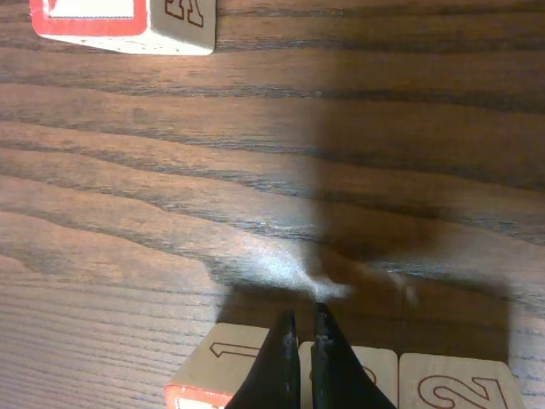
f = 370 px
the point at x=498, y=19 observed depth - 0.08 meters
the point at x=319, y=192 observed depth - 0.10 meters
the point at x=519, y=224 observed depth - 0.09 meters
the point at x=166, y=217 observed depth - 0.12 meters
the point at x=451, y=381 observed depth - 0.09 meters
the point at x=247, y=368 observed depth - 0.10 meters
